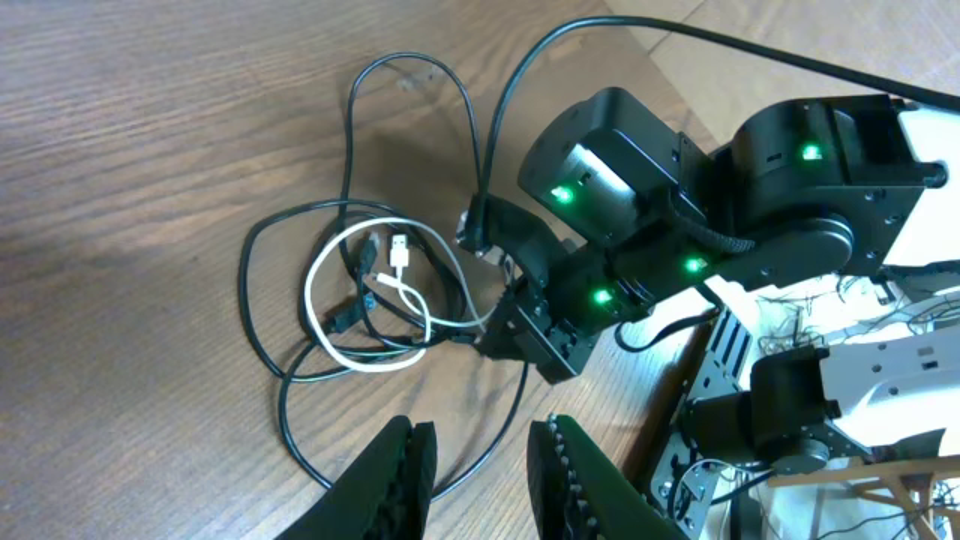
Question: Along the direction of approach, how far does the white plug located at (398, 245) lie ahead of the tips (mm)? Tell me briefly.
Answer: 305 mm.

